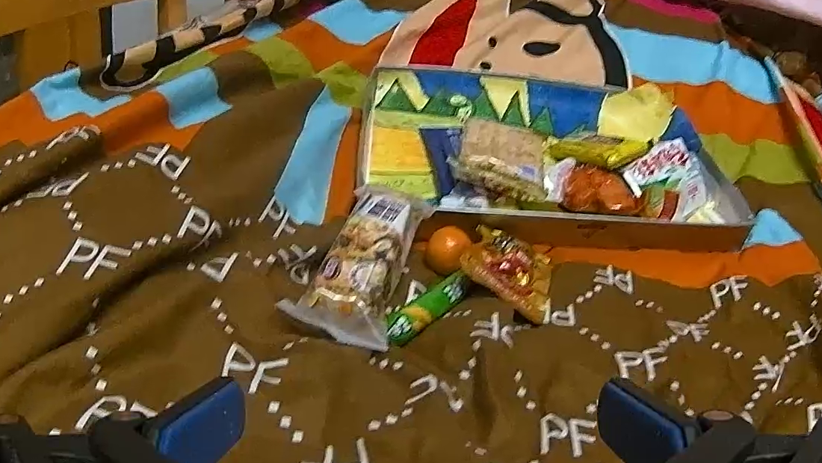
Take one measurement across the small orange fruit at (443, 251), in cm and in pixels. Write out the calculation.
Physical span ≈ 3.5 cm
Opposite edges: (432, 271), (458, 227)
Span in the image = √((458 − 432)² + (271 − 227)²) = 51 px
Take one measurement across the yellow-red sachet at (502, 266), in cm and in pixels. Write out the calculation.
Physical span ≈ 6.4 cm
Opposite edges: (470, 247), (550, 295)
Span in the image = √((550 − 470)² + (295 − 247)²) = 93 px
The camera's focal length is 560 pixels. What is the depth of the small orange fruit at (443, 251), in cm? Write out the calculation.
Distance from the camera = focal length × physical span ÷ span in the image = 560 × 3.5 ÷ 51 = 38.4 cm
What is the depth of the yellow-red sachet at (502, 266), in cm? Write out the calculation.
Distance from the camera = focal length × physical span ÷ span in the image = 560 × 6.4 ÷ 93 = 38.5 cm
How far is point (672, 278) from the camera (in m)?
0.41
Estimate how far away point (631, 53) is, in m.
0.66
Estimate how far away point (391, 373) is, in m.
0.27
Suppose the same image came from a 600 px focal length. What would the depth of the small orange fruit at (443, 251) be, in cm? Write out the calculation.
Distance from the camera = focal length × physical span ÷ span in the image = 600 × 3.5 ÷ 51 = 41.2 cm
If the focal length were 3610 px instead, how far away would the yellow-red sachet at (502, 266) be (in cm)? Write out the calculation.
Distance from the camera = focal length × physical span ÷ span in the image = 3610 × 6.4 ÷ 93 = 248.4 cm
